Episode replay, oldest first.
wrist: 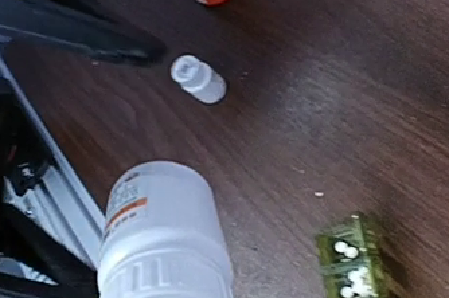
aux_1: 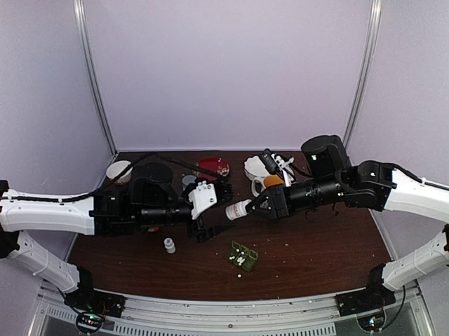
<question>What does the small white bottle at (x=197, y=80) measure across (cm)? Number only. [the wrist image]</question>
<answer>2.9</answer>
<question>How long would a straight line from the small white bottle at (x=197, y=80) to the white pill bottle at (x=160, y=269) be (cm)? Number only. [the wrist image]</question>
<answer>30.7</answer>
